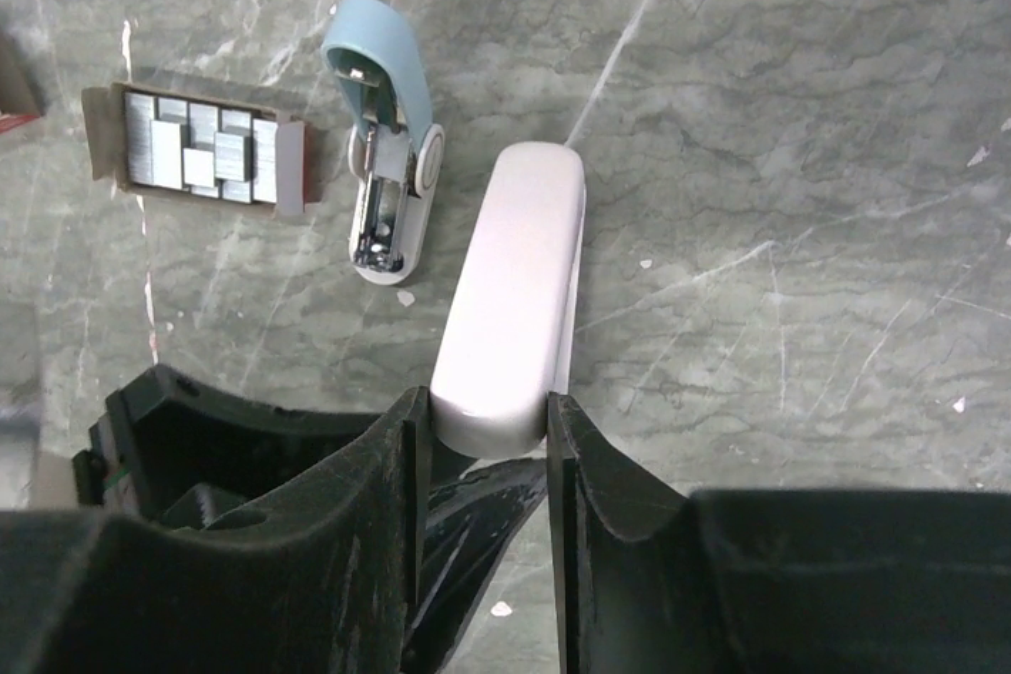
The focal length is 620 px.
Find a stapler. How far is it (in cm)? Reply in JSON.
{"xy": [370, 50], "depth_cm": 16.1}
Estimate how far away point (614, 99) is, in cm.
22.2
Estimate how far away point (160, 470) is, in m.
0.160
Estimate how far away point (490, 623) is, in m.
0.304
